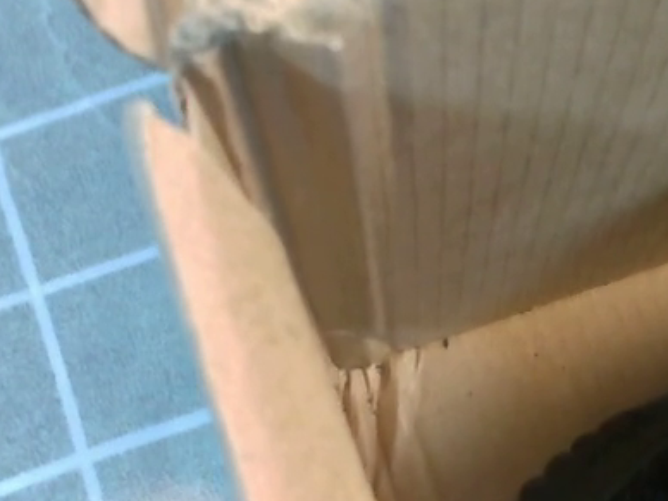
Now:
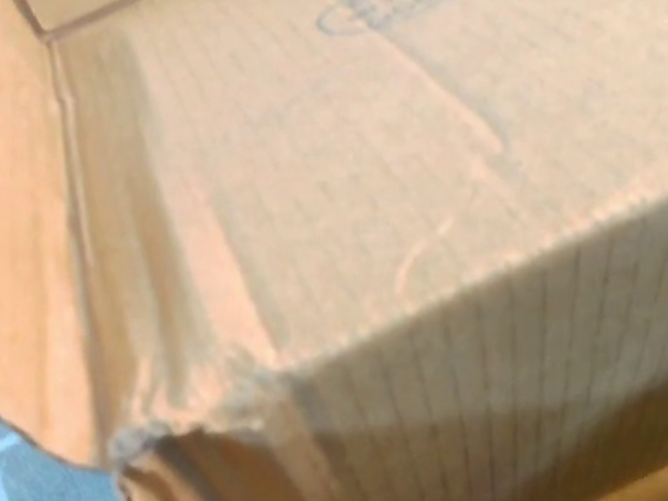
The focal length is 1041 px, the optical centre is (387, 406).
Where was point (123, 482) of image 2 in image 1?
[180, 83]
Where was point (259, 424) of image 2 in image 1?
[337, 44]
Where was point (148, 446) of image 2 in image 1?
[216, 42]
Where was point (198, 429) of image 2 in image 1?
[274, 31]
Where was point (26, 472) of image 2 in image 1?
[31, 164]
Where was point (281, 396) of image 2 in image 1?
[368, 13]
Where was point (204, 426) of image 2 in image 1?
[280, 28]
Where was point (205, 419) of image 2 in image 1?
[283, 20]
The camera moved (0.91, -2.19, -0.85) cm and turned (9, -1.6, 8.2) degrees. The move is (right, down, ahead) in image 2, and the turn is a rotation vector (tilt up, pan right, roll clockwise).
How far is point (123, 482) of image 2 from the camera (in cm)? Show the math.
Same point in image 1: (180, 83)
Lens distortion: small
Without the rotation = (180, 83) rotated by (-9, 1.6, -8.2) degrees = (186, 285)
Shift in y = 285 - 482 = -197 px
Pixels from centre = 285 - 406 = -121 px
Depth = (focal length * move down - pixels from centre * move ahead) / shift = (1041 * (-2.19) - (-121) * (-0.85)) / (-197) = (-2279.79 - 102.85) / (-197) = -2382.64 / (-197) = 12.1 cm
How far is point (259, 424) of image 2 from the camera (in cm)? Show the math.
Same point in image 1: (337, 44)
Lens distortion: small
Without the rotation = (337, 44) rotated by (-9, 1.6, -8.2) degrees = (330, 227)
Shift in y = 227 - 424 = -197 px
Pixels from centre = 227 - 406 = -179 px
Depth = (focal length * move down - pixels from centre * move ahead) / shift = (1041 * (-2.19) - (-179) * (-0.85)) / (-197) = (-2279.79 - 152.15) / (-197) = -2431.94 / (-197) = 12.3 cm
